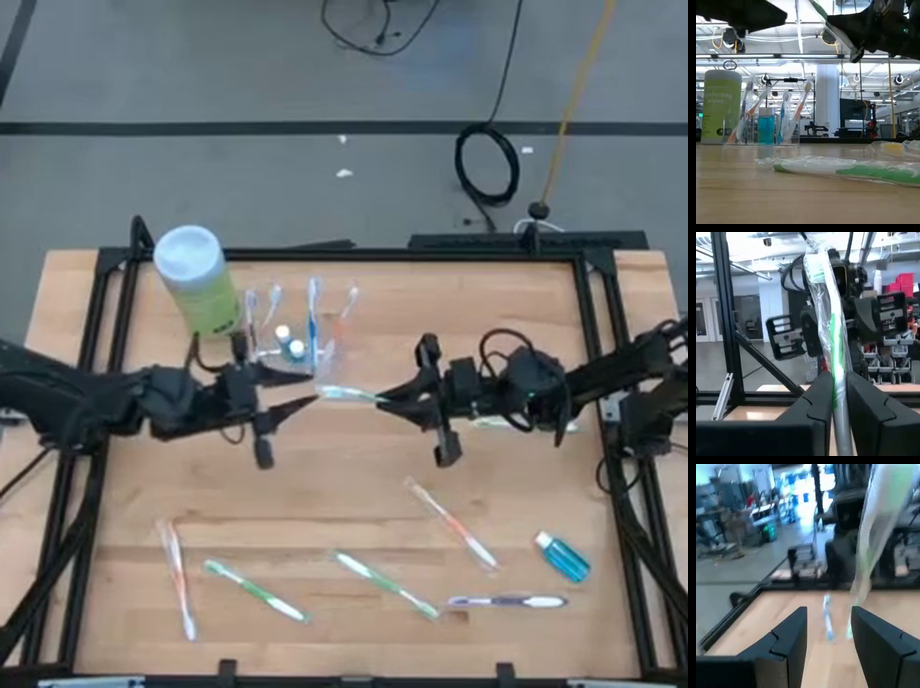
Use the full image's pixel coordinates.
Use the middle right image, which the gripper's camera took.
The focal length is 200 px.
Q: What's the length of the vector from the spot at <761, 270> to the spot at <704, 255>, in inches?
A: I get 49.8 inches.
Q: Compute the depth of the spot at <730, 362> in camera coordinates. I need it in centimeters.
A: Maybe 62.5 centimeters.
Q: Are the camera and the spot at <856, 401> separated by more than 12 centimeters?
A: no
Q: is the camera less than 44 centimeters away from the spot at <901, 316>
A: yes
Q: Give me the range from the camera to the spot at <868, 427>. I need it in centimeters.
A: It's 6.7 centimeters away.
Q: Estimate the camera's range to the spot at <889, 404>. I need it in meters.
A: That's 0.067 meters.
